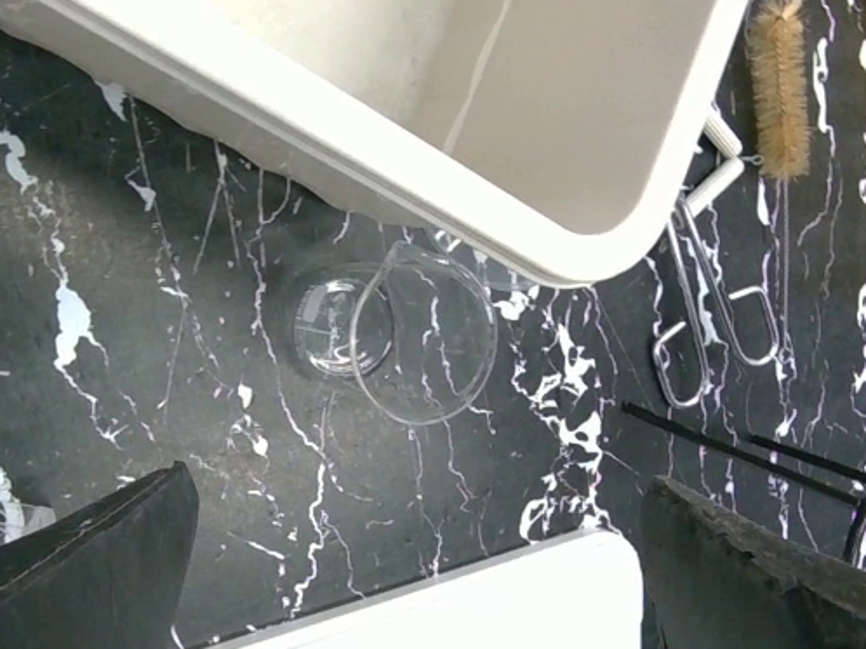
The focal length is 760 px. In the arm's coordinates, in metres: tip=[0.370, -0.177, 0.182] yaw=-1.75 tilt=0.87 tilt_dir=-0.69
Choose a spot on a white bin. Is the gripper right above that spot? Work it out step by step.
White bin: pixel (475, 100)
Going straight down, the gripper lands at: (201, 384)
Error right in the image ~ 0.094 m
Error up in the image ~ 0.108 m
Image right, in the arm's axes = (cos(yaw), sin(yaw)) = (cos(-1.75), sin(-1.75)) = (-0.178, -0.984)
Image up, in the arm's axes = (-sin(yaw), cos(yaw)) = (0.984, -0.178)
Move = error right * image right + error up * image up = 0.094 * (-0.178, -0.984) + 0.108 * (0.984, -0.178) = (0.090, -0.112) m
Goal = tip + move = (0.370, -0.177) + (0.090, -0.112) = (0.460, -0.289) m
Distance to move = sqrt(0.090**2 + (-0.112)**2) = 0.144 m
Lined up (within 0.02 m)? 0.144 >= 0.02, so no
